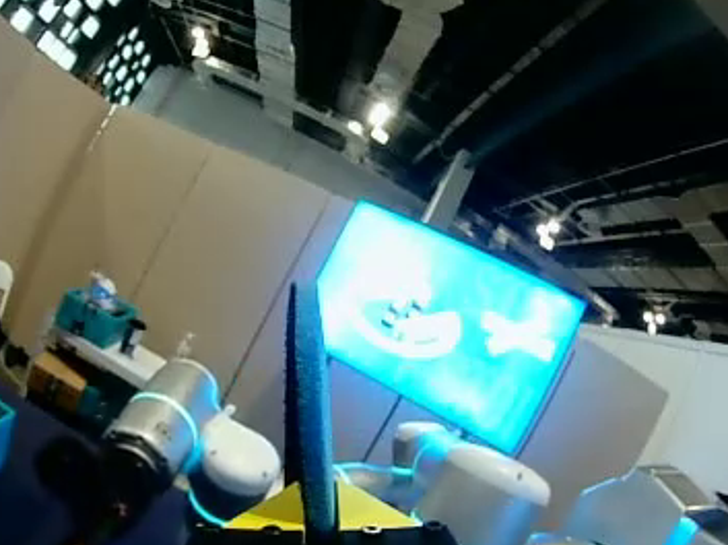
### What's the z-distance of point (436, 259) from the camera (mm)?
about 1738 mm

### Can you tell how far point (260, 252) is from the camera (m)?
about 2.292 m

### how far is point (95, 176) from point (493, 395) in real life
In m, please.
about 2.559 m

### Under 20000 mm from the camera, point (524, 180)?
yep

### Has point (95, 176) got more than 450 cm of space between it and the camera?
nope

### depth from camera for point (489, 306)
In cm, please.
about 163.7 cm

